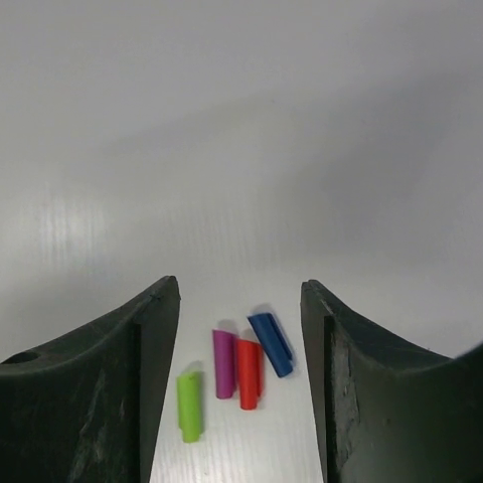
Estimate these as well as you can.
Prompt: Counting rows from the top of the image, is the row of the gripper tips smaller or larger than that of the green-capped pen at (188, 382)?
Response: The row number is smaller for the gripper tips.

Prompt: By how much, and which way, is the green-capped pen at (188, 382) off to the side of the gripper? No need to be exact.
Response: 4 cm to the left to line up with the green-capped pen at (188, 382).

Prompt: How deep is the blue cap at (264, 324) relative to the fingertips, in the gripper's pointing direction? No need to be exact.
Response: 3 cm more.

